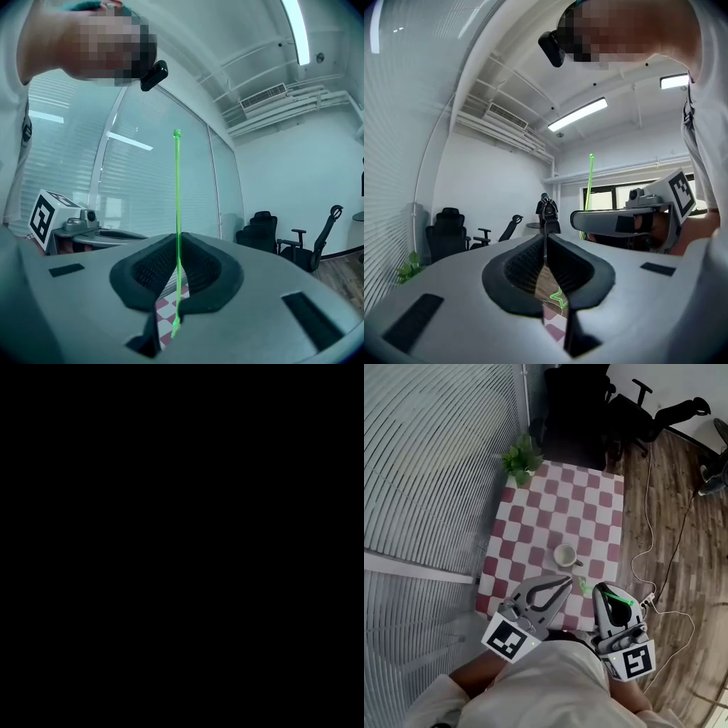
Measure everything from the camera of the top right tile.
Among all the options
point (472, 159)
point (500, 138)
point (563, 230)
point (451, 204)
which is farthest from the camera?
point (563, 230)

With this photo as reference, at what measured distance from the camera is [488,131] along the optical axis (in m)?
1.988

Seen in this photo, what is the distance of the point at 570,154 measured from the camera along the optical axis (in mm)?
3243

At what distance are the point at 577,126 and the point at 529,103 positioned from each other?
144.4 cm

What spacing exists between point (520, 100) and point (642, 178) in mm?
3407

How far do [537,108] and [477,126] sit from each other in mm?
1419

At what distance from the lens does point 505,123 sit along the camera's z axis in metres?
2.043

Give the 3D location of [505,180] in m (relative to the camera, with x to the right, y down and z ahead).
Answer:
(-1.021, -0.042, 2.556)

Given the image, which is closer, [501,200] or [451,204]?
[451,204]

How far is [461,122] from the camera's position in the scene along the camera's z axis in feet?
5.198

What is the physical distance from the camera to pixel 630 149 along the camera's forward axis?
2122 millimetres

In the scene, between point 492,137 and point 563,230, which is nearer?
point 492,137

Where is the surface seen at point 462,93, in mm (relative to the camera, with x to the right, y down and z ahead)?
(-1402, -1485, 1174)

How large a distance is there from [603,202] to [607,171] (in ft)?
2.898

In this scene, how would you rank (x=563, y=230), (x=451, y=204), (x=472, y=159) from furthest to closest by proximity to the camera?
(x=563, y=230) → (x=472, y=159) → (x=451, y=204)

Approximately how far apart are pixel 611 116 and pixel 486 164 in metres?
3.330

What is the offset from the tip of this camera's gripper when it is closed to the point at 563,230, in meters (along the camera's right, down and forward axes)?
(0.536, 1.468, 3.022)

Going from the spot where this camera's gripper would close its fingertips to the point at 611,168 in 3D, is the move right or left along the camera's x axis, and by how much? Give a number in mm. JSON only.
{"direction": "right", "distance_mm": 1556}

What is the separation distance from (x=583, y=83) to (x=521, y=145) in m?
2.025

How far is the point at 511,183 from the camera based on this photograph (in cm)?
269.3

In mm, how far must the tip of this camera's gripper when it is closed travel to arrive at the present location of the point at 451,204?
2316

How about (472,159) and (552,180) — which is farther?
(552,180)

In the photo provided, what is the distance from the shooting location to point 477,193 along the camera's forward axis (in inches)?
79.15

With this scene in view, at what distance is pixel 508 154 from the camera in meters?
2.715

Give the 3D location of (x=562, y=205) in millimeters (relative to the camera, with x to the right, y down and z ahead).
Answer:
(508, 759, 3323)

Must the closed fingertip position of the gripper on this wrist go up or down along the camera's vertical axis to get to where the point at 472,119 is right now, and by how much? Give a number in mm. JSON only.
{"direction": "up", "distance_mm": 1246}

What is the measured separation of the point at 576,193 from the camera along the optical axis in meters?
3.107
